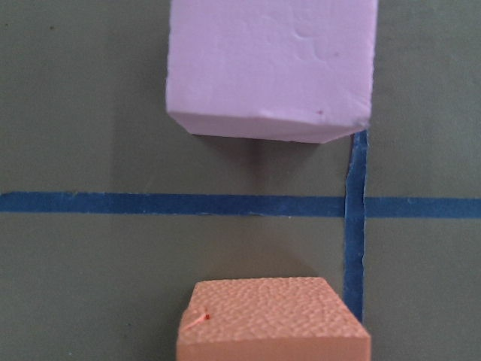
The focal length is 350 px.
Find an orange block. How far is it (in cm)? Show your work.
Pixel: (256, 319)
Opposite edges: (182, 319), (355, 319)
Size in pixels = 355 - 182 = 173 px
Physical size ≈ 5.9 cm
Distance from the camera = focal length × physical size / size in pixels = 350 × 5.9 / 173 = 11.9 cm
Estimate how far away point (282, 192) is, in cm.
16.5
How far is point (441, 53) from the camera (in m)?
0.17
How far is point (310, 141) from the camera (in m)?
0.16
